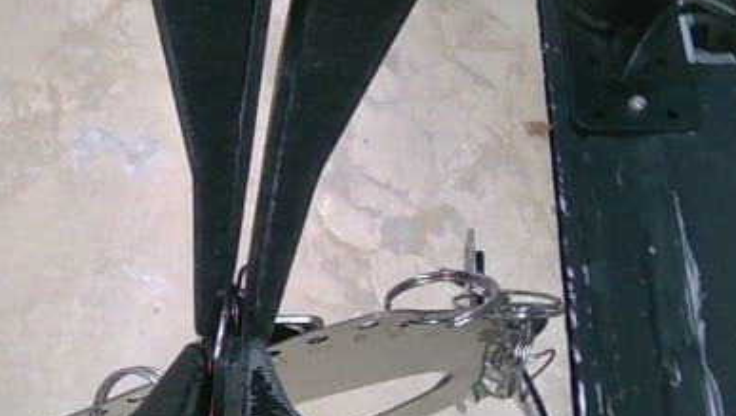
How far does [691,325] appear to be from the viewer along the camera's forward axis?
0.438m

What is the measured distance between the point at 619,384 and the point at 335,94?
34.7 centimetres

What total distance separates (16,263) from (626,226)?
13.63 inches

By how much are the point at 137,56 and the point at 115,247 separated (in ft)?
0.473

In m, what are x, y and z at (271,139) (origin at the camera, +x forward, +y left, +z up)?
(0.124, 0.015, 0.010)

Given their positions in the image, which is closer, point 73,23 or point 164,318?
point 164,318

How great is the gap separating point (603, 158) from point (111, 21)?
1.091ft

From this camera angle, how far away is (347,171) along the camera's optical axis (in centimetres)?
48.9

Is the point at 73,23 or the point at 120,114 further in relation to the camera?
the point at 73,23

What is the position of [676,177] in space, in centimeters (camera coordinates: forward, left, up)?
(48.1, -17.0, 1.7)

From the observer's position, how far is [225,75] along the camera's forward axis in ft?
0.377

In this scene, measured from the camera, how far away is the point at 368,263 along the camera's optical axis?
45.9cm

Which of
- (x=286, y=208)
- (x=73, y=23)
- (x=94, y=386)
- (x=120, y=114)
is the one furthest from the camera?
(x=73, y=23)

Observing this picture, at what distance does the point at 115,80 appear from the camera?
0.523 metres

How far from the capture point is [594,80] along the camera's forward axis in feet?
1.669

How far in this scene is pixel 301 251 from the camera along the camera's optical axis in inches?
18.19

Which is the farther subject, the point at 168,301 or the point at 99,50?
the point at 99,50

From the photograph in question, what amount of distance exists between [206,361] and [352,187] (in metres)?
0.355

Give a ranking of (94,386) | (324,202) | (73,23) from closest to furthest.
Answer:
(94,386)
(324,202)
(73,23)

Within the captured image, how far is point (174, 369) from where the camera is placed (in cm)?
12.5

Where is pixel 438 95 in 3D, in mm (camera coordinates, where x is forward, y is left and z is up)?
(516, -41, 69)

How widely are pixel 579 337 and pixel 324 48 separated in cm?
35.4

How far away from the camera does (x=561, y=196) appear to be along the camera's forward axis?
479mm
